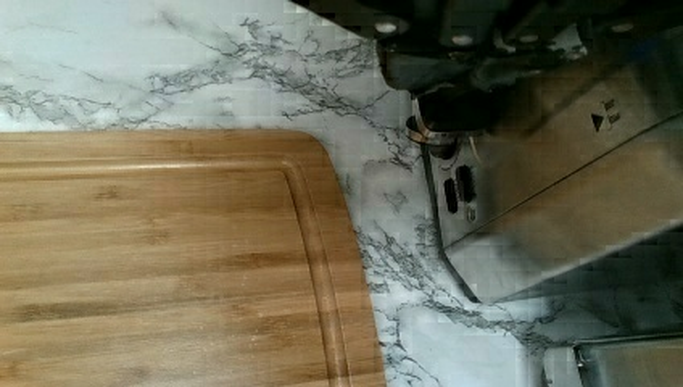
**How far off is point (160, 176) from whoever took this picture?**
23.8 cm

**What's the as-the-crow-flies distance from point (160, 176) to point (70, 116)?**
6.6 cm

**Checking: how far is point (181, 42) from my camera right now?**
28.5 cm

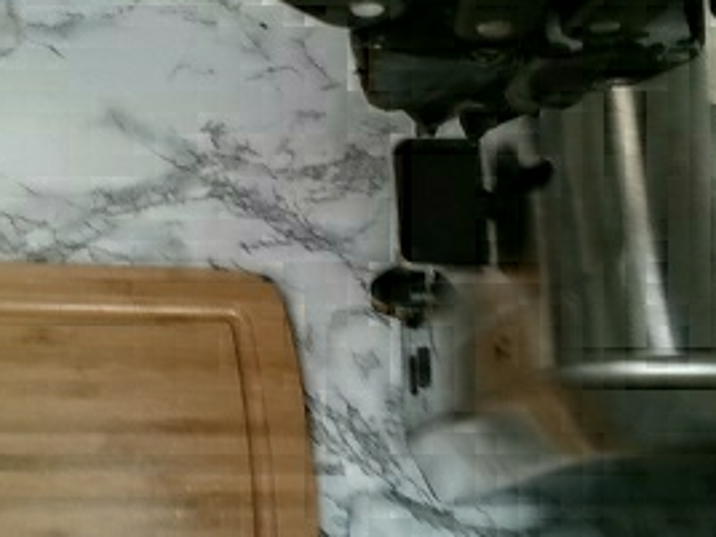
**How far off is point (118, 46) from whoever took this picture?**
41.1 cm

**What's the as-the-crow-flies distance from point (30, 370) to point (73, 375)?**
1.8 cm

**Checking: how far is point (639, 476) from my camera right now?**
38.3 cm

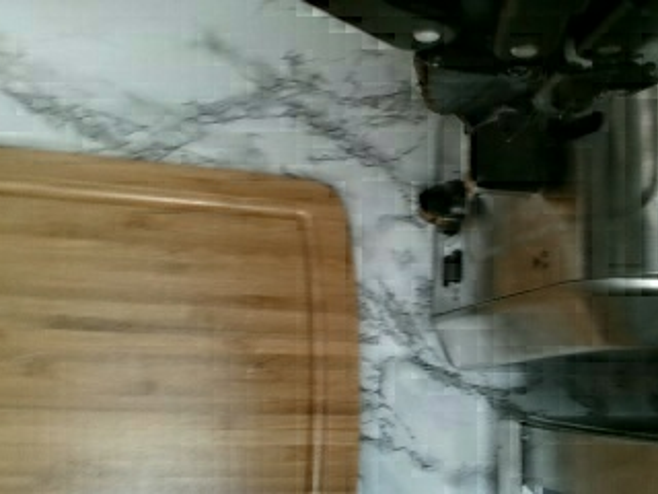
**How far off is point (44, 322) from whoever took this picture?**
31.6 cm

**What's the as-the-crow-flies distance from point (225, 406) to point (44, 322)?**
9.5 cm

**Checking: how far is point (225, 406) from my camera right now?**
32.0 cm

